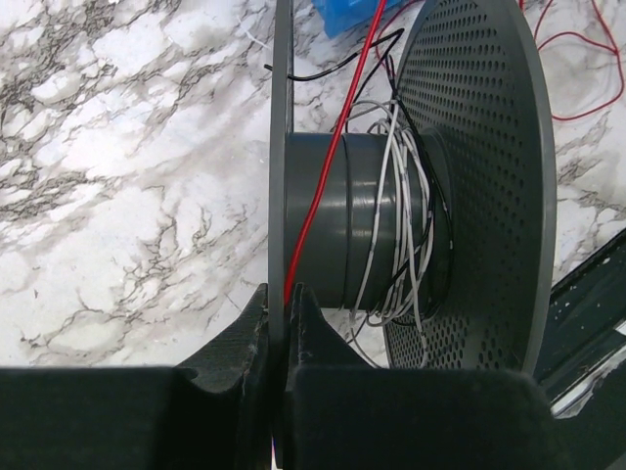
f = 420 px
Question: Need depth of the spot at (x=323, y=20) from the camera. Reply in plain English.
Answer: Looks like 31.7 centimeters.

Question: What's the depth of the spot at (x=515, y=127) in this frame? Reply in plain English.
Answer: It's 11.2 centimeters away.

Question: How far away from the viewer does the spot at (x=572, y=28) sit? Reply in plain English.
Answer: The spot at (x=572, y=28) sits about 35.2 centimeters away.

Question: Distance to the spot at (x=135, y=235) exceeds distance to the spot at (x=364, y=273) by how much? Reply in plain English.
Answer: Around 16.8 centimeters deeper.

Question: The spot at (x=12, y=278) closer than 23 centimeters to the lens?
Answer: No

